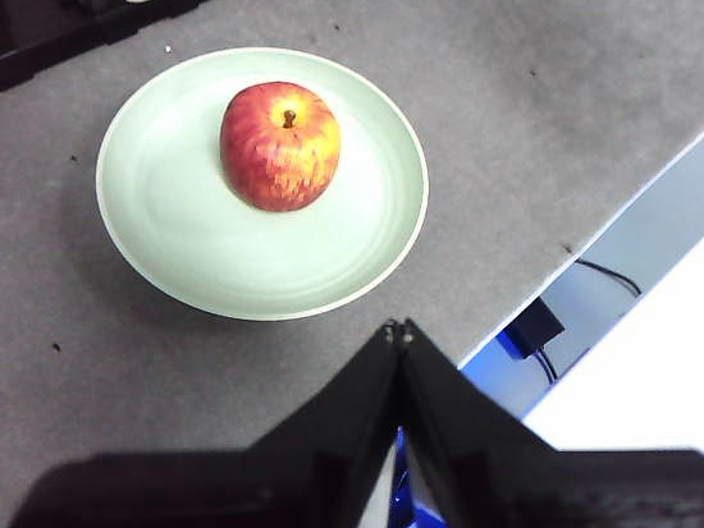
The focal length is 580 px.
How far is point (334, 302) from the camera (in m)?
0.332
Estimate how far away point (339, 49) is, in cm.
45.4
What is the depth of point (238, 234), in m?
0.362
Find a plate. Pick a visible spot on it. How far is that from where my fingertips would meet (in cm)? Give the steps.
Where the fingertips would meet: pixel (398, 338), depth ≈ 13.3 cm
Plate: pixel (186, 223), depth ≈ 35.9 cm
Ahead = object depth − fingertip depth = 35.9 − 13.3 = 22.6 cm
Right of the fingertips ≈ -13.1 cm
Down from the fingertips ≈ -2.6 cm
Total distance = √(ahead² + right² + down²) = √(22.6² + (-13.1)² + (-2.6)²) = 26.3 cm
